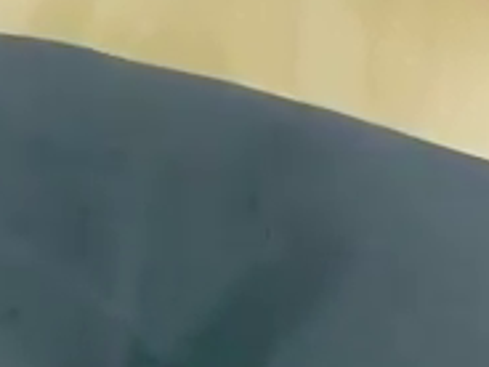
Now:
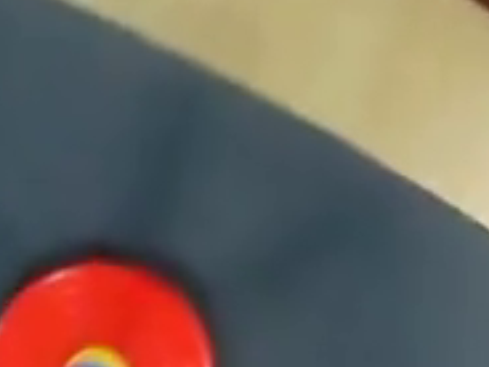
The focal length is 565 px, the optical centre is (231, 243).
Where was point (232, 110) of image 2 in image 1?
[333, 156]
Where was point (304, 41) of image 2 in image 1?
[274, 54]
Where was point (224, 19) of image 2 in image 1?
[174, 51]
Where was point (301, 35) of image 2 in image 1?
[269, 49]
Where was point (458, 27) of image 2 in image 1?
out of view
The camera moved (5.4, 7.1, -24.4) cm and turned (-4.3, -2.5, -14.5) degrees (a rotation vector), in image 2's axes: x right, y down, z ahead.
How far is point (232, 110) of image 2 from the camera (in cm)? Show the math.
Same point in image 1: (333, 156)
Lens distortion: small
With the camera's turn undone = (333, 156) rotated by (4.3, 2.5, 14.5) degrees = (384, 144)
Parallax in x = 384 - 232 = 152 px
Pixels from centre = 384 - 231 = 153 px
Depth = (focal length × move right - pixels from centre × move ahead) / parallax = (565 × 5.4 - 153 × (-24.4)) / 152 = (3051 - (-3733.2)) / 152 = 6784.2 / 152 = 44.6 cm
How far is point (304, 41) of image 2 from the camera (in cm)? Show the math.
Same point in image 1: (274, 54)
Lens distortion: too large to triangulate
Estimated depth ≈ 124.1 cm
